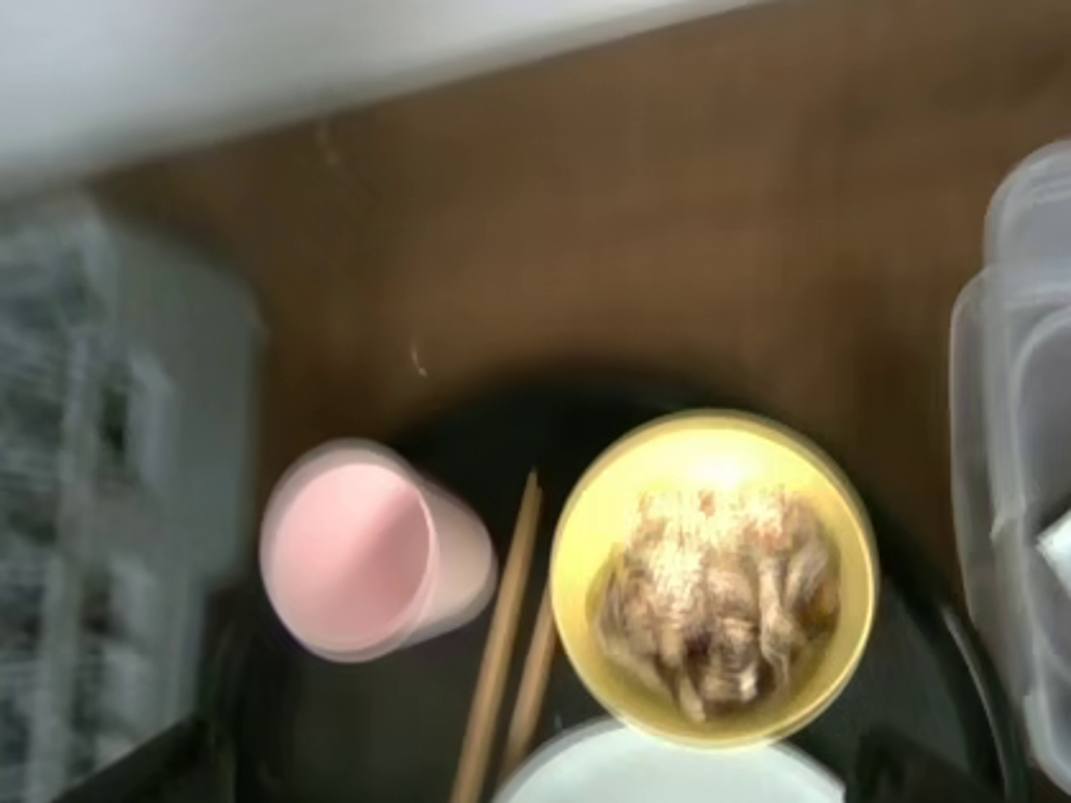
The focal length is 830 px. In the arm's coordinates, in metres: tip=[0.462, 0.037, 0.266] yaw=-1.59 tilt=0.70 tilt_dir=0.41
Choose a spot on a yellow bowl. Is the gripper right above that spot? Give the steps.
Yellow bowl: pixel (714, 448)
Going straight down, the gripper lands at: (746, 665)
Error right in the picture: about -0.010 m
Error up in the picture: about 0.086 m
Picture right, in the arm's axes = (cos(yaw), sin(yaw)) = (cos(-1.59), sin(-1.59)) = (-0.019, -1.000)
Picture up, in the arm's axes = (-sin(yaw), cos(yaw)) = (1.000, -0.019)
Move = error right * picture right + error up * picture up = -0.010 * (-0.019, -1.000) + 0.086 * (1.000, -0.019) = (0.086, 0.008) m
Target = tip + move = (0.462, 0.037) + (0.086, 0.008) = (0.548, 0.045) m
Length of the move = sqrt(0.086^2 + 0.008^2) = 0.086 m
Lined up (within 0.02 m)? 0.086 >= 0.02, so no
